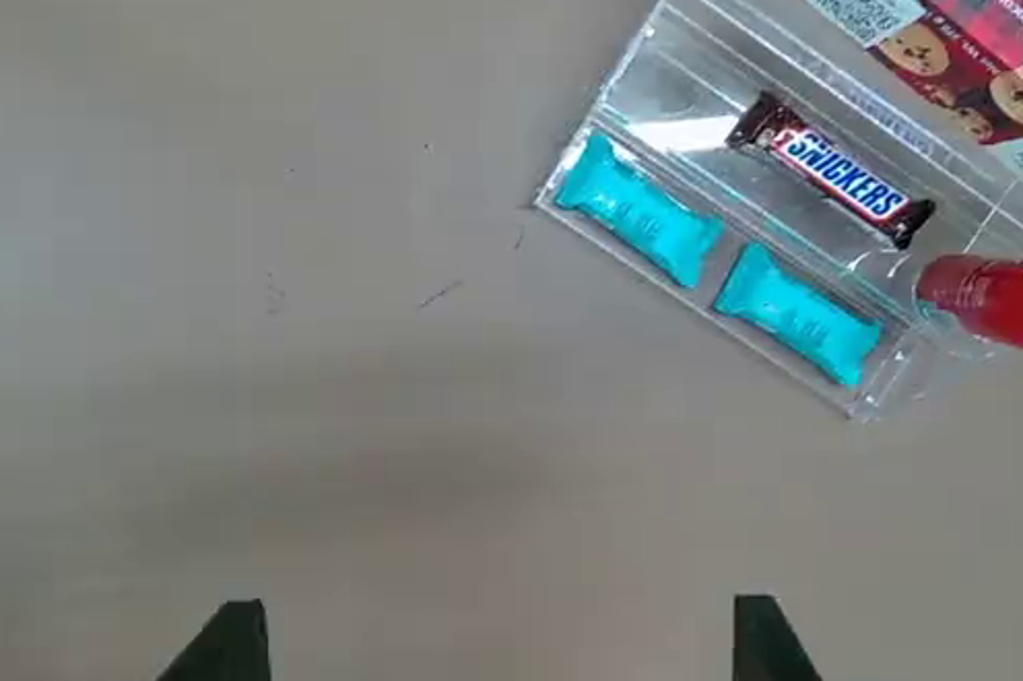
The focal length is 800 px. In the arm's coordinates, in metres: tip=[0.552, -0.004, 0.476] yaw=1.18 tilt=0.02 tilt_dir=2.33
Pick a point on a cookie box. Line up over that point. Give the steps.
Cookie box: at (1013, 40)
Where the gripper would land: (537, 334)
Error right in the image ≈ 0.230 m
Error up in the image ≈ 0.165 m
Image right, in the arm's axes = (cos(yaw), sin(yaw)) = (cos(1.18), sin(1.18)) = (0.381, 0.925)
Image up, in the arm's axes = (-sin(yaw), cos(yaw)) = (-0.925, 0.381)
Move = error right × image right + error up × image up = 0.230 × (0.381, 0.925) + 0.165 × (-0.925, 0.381) = (-0.065, 0.276) m
New position = tip + move = (0.552, -0.004) + (-0.065, 0.276) = (0.487, 0.272) m
Length of the move = √((-0.065)² + 0.276²) = 0.284 m
Lined up already (within 0.02 m)? 0.284 ≥ 0.02, so no
